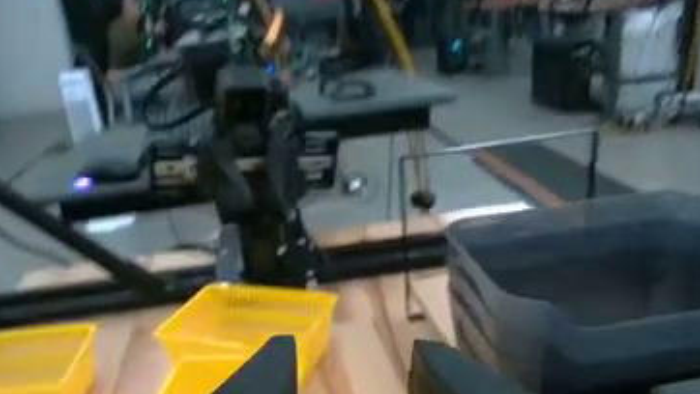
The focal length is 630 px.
How far does pixel (66,180) lie from the point of view of this shot in centimetres?
=> Estimated at 104 cm.
How far does pixel (677,143) lie from the point of view of this shot in centimetres?
=> Estimated at 371 cm.
How far does pixel (263,385) lie from the point of view of this shot in centimetres?
=> Estimated at 8 cm.
How far does pixel (575,93) lie from the point of view of this shot in centimetres?
=> Estimated at 415 cm.
How far does pixel (426,8) lie from the point of view of this shot in centimetres?
=> Estimated at 466 cm.
How far does pixel (627,8) lie from the point of view of this shot in centimetres?
=> Estimated at 389 cm.
Where along the depth axis is pixel (635,331), counting from the camera in centimetres?
=> 37 cm from the camera.
